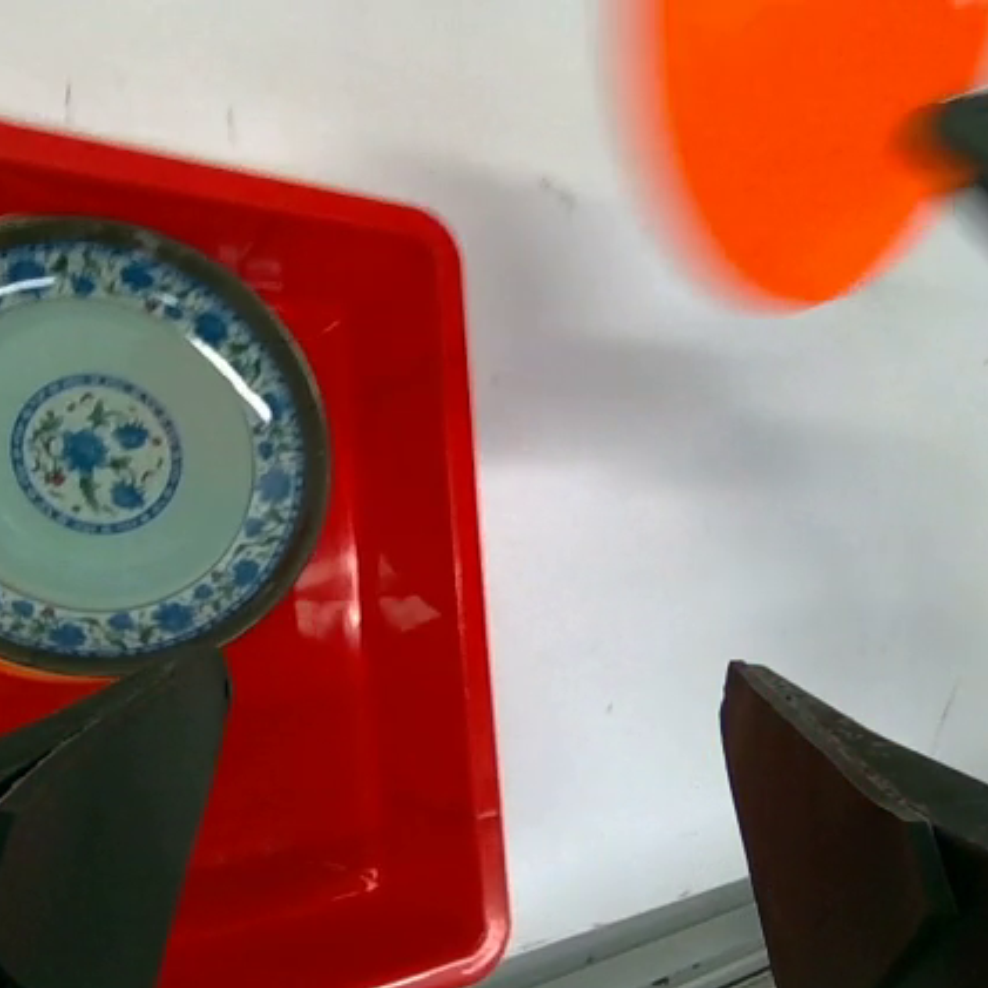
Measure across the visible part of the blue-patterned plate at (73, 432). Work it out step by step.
Actual size: about 14.7 cm
Edges: (75, 219), (75, 674)
Size in pixels = 674 - 219 = 455 px
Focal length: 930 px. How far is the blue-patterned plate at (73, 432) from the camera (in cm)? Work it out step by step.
Depth = focal length * actual size / size in pixels = 930 * 14.7 / 455 = 30.0 cm
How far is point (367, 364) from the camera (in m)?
0.39
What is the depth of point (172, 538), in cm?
31.6
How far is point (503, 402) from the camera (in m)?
0.46
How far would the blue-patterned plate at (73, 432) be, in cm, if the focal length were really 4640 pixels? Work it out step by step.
Depth = focal length * actual size / size in pixels = 4640 * 14.7 / 455 = 149.9 cm
